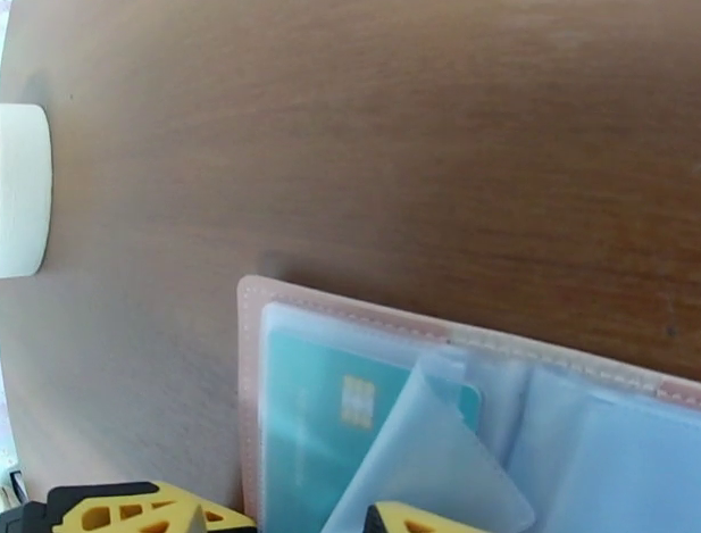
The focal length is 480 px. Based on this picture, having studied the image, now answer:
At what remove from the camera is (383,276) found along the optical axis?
0.344ft

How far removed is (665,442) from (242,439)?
117mm

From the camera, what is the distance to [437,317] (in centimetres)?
9.7

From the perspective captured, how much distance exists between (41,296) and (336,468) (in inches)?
9.28

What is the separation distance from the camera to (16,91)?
0.282 meters

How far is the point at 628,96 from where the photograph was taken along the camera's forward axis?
6.9 centimetres

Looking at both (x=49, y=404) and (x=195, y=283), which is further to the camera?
(x=49, y=404)

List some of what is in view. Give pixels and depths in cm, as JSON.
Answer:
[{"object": "raised sleeve", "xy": [424, 450], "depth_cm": 9.9}]

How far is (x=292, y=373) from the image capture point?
122mm

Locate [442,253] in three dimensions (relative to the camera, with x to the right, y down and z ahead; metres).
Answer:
(0.019, -0.002, 0.096)

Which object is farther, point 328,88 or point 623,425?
point 328,88

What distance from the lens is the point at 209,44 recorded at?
0.135 meters

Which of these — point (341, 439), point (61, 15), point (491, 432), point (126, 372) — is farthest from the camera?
point (61, 15)

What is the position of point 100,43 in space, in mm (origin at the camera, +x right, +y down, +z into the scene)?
(-115, -106, 184)

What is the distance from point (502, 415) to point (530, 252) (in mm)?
32

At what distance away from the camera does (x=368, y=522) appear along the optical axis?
0.284ft

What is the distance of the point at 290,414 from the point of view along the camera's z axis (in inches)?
4.87

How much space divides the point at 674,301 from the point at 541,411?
3.3 centimetres
